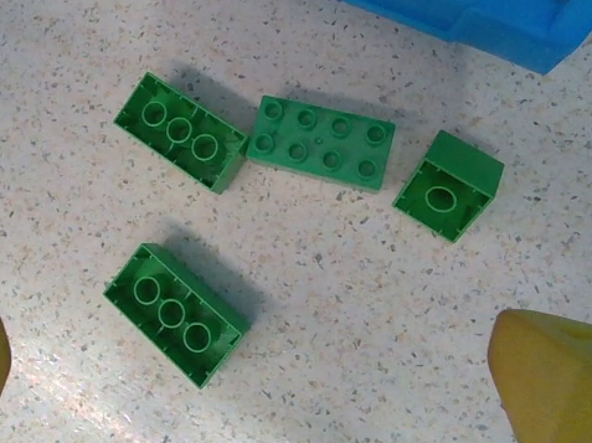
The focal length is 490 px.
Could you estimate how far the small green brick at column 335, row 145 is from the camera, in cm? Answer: Approximately 22.3 cm
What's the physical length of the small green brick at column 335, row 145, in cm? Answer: Approximately 6.3 cm
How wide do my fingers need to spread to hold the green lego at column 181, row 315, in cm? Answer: Approximately 3.5 cm
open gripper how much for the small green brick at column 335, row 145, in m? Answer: Approximately 0.031 m
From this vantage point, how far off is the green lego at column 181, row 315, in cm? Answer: Approximately 23.0 cm
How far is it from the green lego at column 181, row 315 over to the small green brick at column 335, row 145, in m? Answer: Approximately 0.108 m
